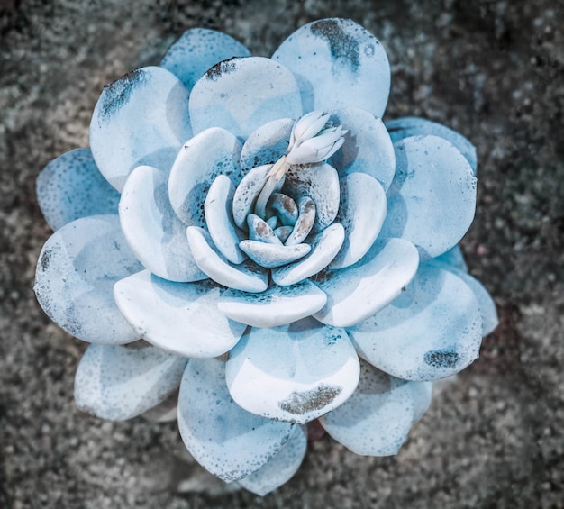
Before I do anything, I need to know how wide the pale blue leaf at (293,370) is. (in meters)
Just about 0.041 m.
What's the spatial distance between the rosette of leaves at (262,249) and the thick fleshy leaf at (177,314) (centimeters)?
Roughly 3.4 cm in a straight line.
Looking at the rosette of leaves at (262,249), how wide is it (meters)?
Something like 0.146 m.
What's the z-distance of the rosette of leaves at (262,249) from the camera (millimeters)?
I'd estimate 280 mm.
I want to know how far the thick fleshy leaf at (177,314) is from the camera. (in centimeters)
The camera is 28.5 cm from the thick fleshy leaf at (177,314).
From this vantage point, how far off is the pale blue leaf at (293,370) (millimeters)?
Around 289 mm.
